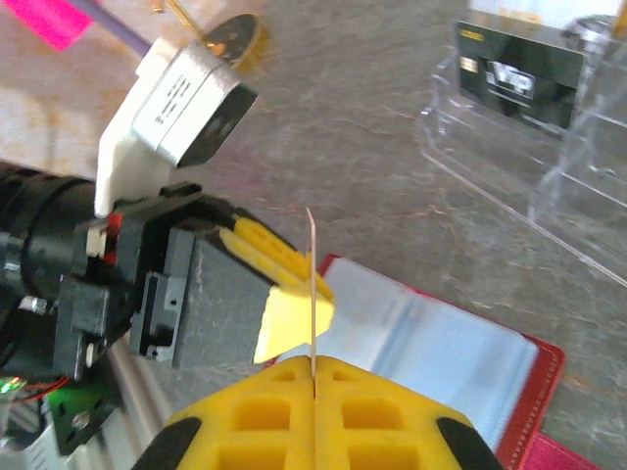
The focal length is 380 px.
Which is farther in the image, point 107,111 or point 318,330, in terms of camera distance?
point 107,111

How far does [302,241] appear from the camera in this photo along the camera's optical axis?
0.316 m

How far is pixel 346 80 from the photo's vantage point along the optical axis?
38.8 centimetres

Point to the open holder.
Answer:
[441, 352]

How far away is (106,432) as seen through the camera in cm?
32.4

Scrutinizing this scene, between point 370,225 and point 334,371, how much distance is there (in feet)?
0.704

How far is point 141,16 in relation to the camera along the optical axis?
1.854 feet

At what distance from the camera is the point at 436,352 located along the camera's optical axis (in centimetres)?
21.2

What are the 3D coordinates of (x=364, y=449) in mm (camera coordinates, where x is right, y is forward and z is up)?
(7, 58, -33)

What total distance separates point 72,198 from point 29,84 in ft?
1.646

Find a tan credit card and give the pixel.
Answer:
[314, 264]

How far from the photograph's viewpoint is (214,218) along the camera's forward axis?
183 millimetres

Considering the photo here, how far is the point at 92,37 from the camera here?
54.7 cm

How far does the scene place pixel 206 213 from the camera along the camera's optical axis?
0.183m

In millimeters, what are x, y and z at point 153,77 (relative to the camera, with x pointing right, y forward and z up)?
(-60, 140, 57)

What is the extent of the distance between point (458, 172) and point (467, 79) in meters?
0.062

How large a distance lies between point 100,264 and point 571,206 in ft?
0.809

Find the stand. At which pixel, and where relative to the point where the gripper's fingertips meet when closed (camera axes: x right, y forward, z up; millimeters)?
(518,171), offset (132, 157, 75)

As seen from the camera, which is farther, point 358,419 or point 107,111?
point 107,111

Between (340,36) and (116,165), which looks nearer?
(116,165)
